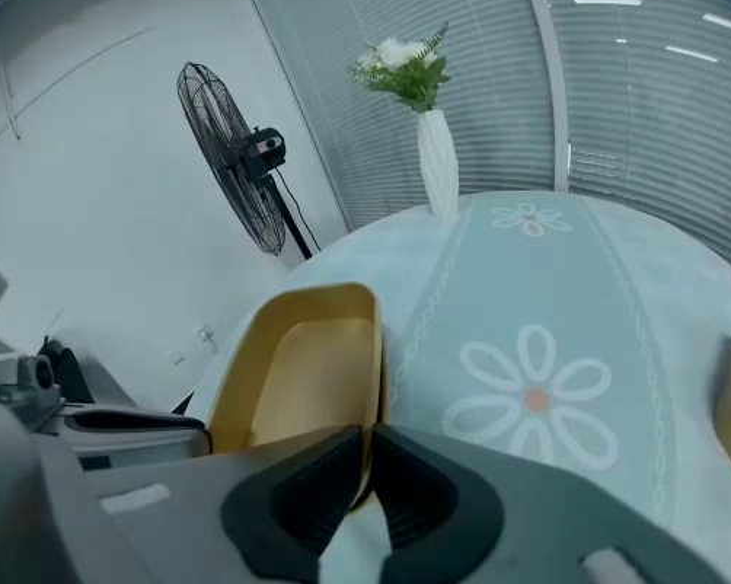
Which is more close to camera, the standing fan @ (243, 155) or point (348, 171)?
The closer one is the standing fan @ (243, 155).
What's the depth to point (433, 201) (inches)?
Depth: 17.4 inches.
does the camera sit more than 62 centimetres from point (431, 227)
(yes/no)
no
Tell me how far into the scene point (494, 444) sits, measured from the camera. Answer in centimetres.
Roughly 12.7 centimetres from the viewpoint.
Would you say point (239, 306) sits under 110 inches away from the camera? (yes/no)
yes
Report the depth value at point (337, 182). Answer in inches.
Its depth is about 47.0 inches.
